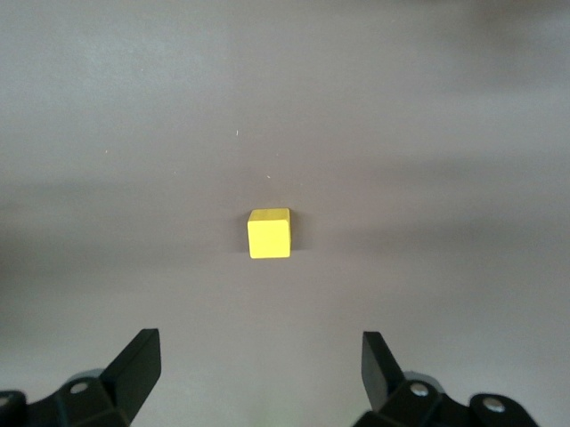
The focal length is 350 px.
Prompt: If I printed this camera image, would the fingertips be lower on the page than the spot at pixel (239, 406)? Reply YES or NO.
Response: NO

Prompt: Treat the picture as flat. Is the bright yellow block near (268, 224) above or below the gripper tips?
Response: above

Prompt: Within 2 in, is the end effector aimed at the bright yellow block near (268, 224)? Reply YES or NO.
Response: YES

